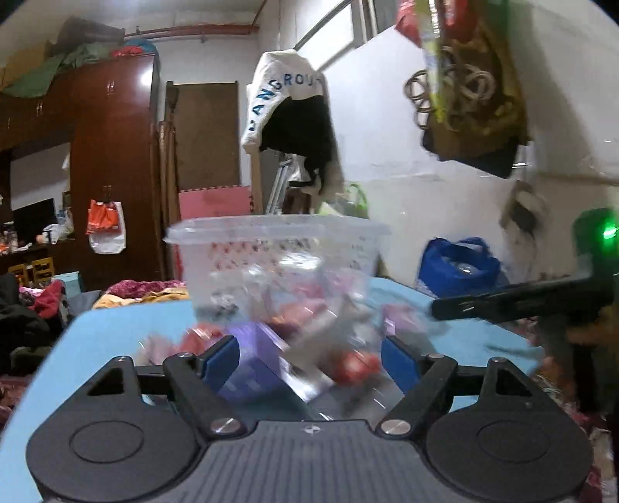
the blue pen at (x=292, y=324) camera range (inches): not in view
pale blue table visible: yes
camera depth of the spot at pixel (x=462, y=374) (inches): 3.5
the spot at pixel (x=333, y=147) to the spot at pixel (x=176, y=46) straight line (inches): 100.8
